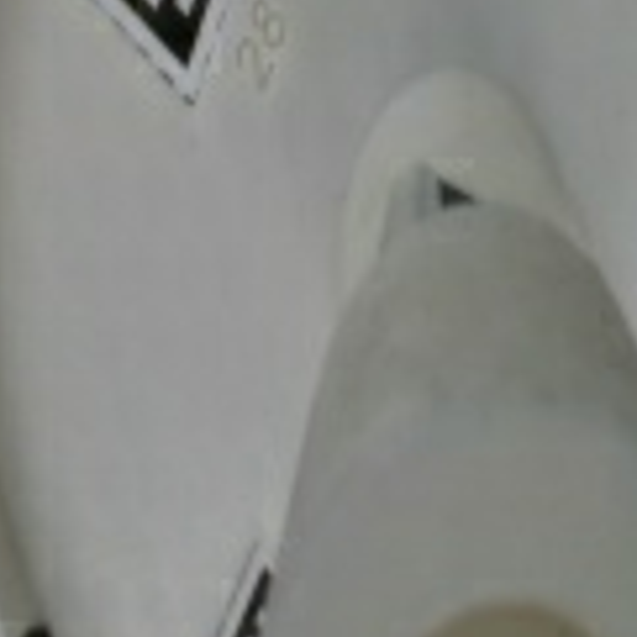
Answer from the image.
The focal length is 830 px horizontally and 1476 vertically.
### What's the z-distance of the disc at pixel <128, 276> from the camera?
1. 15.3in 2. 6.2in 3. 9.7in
2.

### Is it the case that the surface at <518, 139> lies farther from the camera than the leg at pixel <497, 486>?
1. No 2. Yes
2.

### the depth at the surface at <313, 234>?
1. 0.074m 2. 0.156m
2.

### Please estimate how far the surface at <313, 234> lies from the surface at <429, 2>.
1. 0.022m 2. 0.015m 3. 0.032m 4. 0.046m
3.

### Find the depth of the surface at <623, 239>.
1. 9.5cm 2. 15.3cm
2.

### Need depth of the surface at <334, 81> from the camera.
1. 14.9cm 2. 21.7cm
1.

